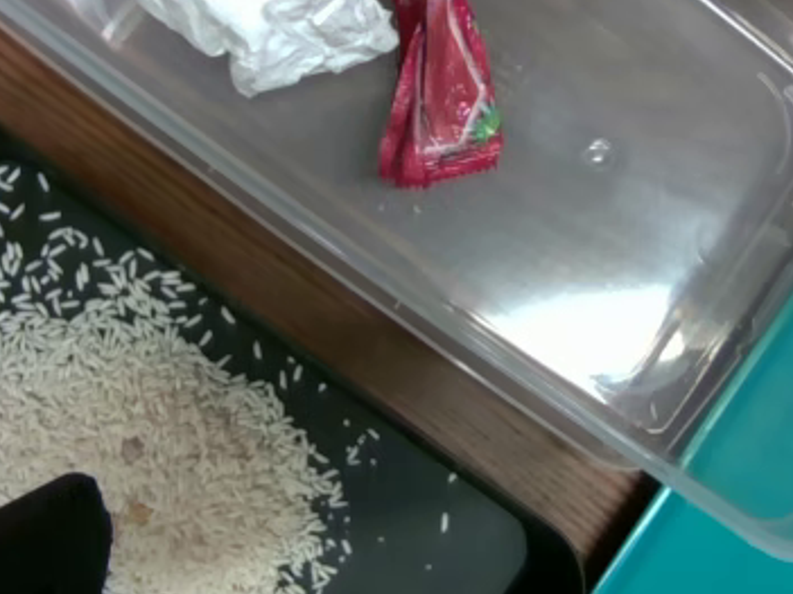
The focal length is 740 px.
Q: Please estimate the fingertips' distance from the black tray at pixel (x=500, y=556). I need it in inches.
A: 7.9 in
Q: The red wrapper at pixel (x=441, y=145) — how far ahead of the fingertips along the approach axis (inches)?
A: 6.7 in
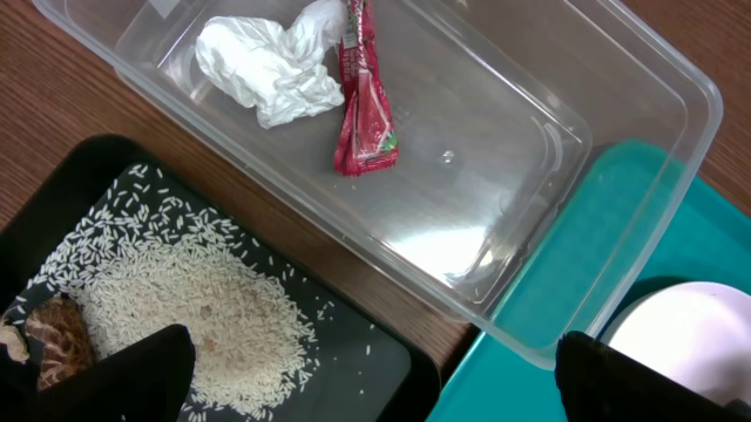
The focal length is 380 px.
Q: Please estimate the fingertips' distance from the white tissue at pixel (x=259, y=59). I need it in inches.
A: 7.4 in
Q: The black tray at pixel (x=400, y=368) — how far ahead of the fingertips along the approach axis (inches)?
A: 5.1 in
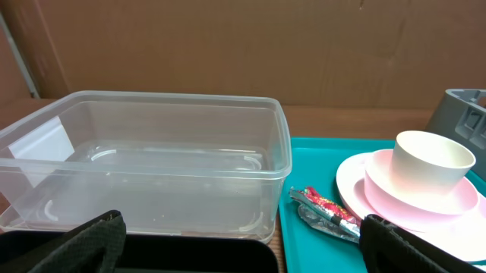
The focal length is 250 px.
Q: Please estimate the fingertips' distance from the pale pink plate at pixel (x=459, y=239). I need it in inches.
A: 12.0 in
